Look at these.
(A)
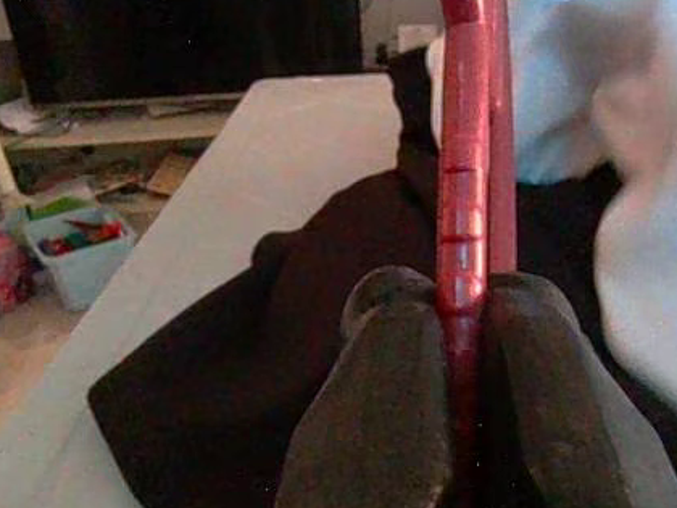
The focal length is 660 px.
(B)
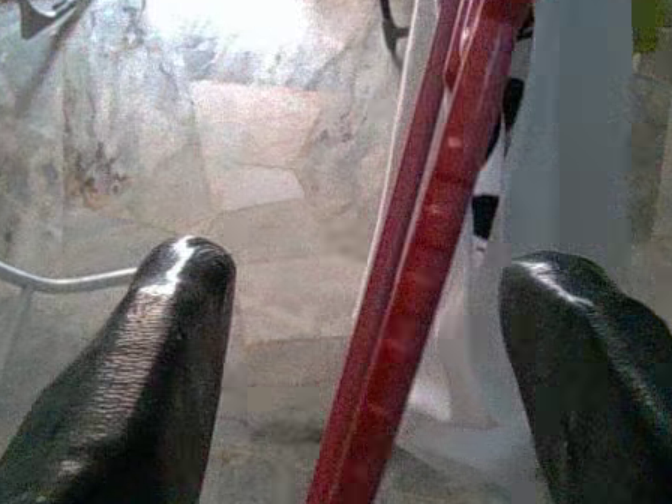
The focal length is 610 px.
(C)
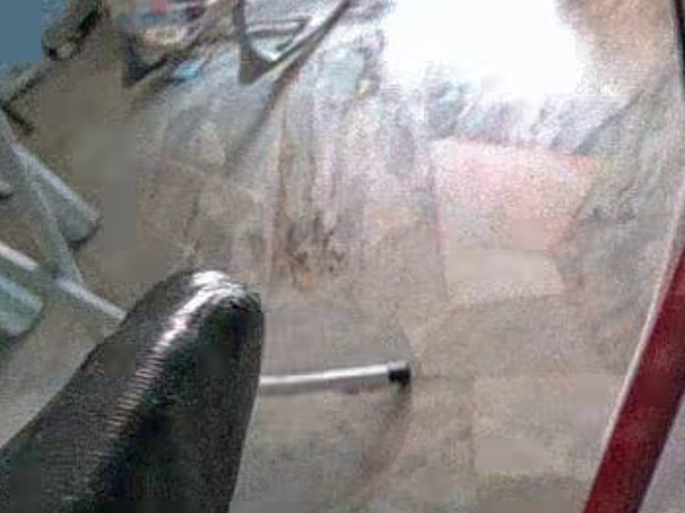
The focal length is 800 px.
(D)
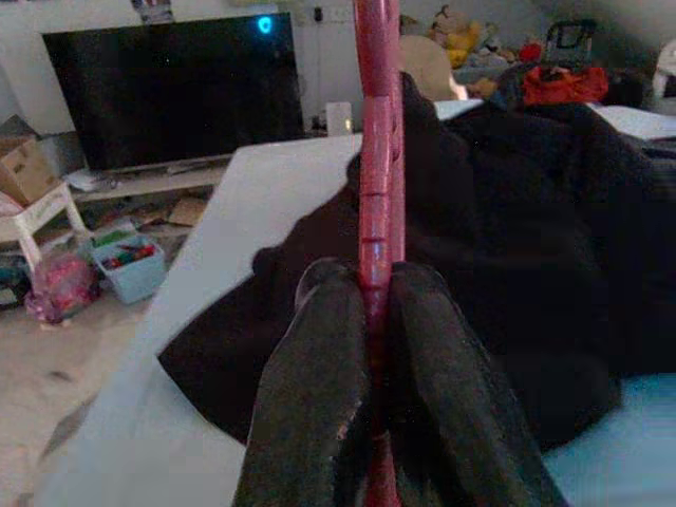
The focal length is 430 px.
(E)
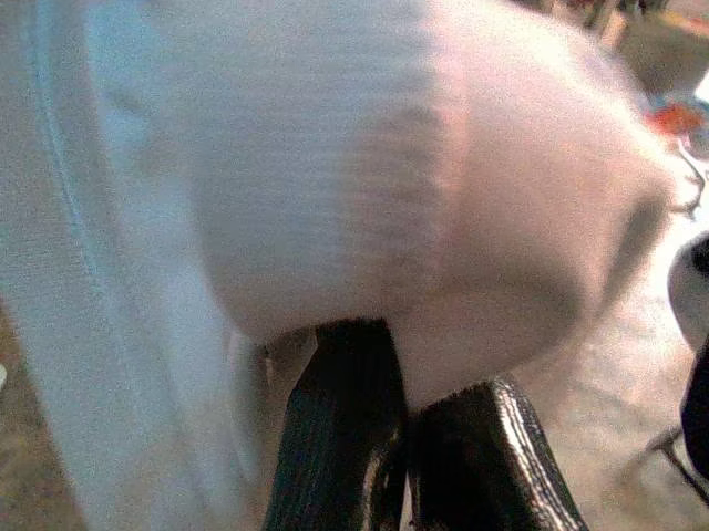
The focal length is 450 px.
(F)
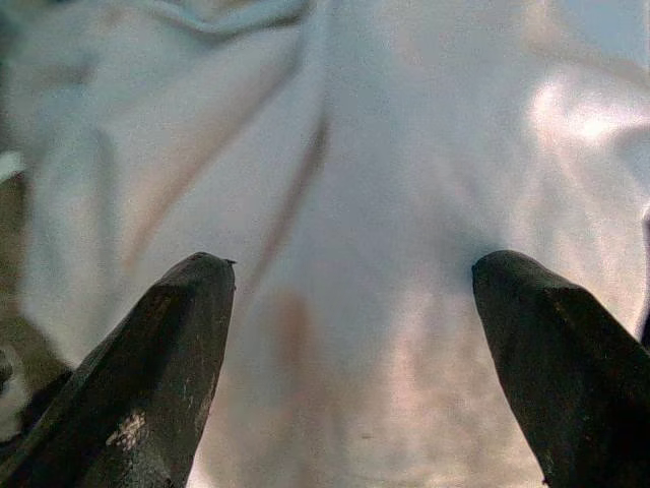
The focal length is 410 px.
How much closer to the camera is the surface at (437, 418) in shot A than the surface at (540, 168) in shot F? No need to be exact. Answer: 48 mm
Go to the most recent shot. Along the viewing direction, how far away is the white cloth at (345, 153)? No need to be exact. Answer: 108 mm
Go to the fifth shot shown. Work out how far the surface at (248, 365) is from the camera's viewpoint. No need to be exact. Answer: 86 mm
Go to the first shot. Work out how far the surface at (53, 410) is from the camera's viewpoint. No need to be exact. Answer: 255 mm
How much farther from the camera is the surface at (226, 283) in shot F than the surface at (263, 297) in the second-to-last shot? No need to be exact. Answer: 29 mm
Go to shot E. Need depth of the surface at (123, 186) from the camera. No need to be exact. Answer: 83 mm
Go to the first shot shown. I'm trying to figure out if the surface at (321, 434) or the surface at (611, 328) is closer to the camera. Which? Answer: the surface at (321, 434)
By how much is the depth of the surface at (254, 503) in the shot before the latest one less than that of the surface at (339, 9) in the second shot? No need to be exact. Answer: 1196 mm
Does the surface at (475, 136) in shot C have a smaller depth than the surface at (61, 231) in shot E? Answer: no
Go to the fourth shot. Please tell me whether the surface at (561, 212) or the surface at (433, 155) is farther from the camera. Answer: the surface at (433, 155)
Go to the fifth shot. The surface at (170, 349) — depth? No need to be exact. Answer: 91 mm
